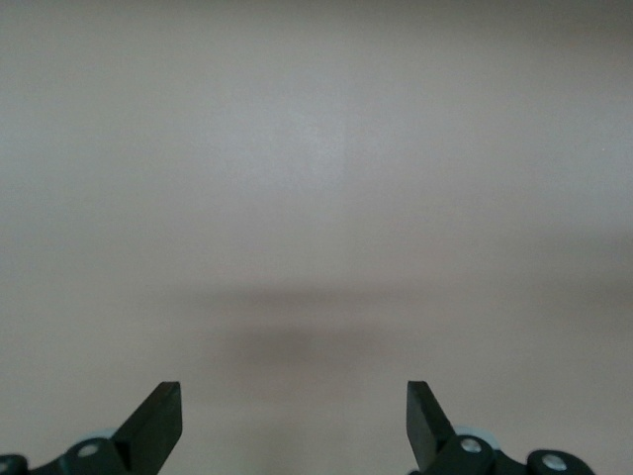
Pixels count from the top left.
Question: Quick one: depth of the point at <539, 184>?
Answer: Approximately 59.9 centimeters.

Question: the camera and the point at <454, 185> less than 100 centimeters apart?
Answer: Yes.

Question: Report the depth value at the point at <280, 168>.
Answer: Approximately 58.3 centimeters.

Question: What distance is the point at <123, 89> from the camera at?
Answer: Approximately 56.1 centimeters.

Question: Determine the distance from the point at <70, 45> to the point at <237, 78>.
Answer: Approximately 24.4 centimeters.

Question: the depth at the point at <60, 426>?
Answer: Approximately 62.0 centimeters.

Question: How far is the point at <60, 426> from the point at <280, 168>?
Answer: Approximately 54.9 centimeters.

